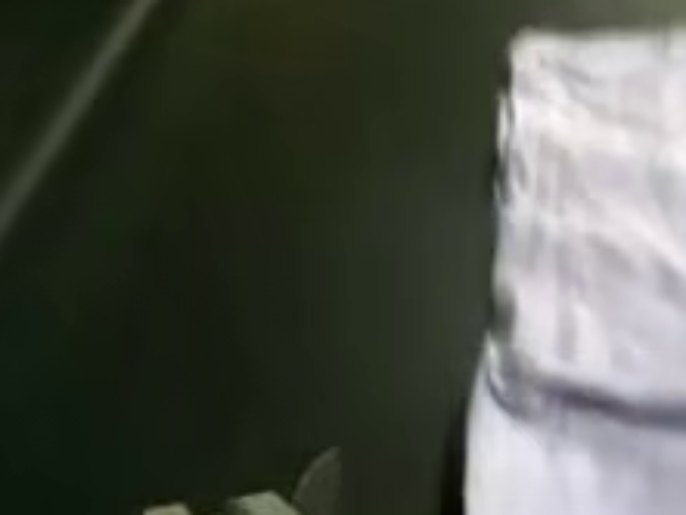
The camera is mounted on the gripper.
Estimate the distance that separates the spot at pixel (507, 432) and the spot at pixel (535, 513). [centimeters] -> The estimated distance from the spot at pixel (535, 513) to the spot at pixel (507, 432) is 3.1 centimeters.
Distance of the spot at pixel (380, 364) relative to the spot at pixel (464, 494) (centimeters)? -> A string stretched from the spot at pixel (464, 494) to the spot at pixel (380, 364) would measure 6.3 centimeters.
What distance separates the spot at pixel (507, 432) from the camera (centimeters)? -> Along the camera's viewing axis, the spot at pixel (507, 432) is 30.9 centimeters out.
Is the spot at pixel (653, 134) less than 20 centimeters out from the lens? Yes or no? -> no
Camera-to-spot at pixel (380, 364) range (centimeters)? -> Relative to the camera, the spot at pixel (380, 364) sits at a depth of 34.5 centimeters.
Quick one: depth of the spot at pixel (594, 134) (centimeters)? -> The spot at pixel (594, 134) has a depth from the camera of 42.4 centimeters.
In this picture, how far from the camera is the spot at pixel (100, 144) (centimeters)? -> Along the camera's viewing axis, the spot at pixel (100, 144) is 48.2 centimeters out.
How far off is the spot at pixel (535, 513) from whoever took this picture (centimeters)? -> The distance from the camera to the spot at pixel (535, 513) is 28.5 centimeters.
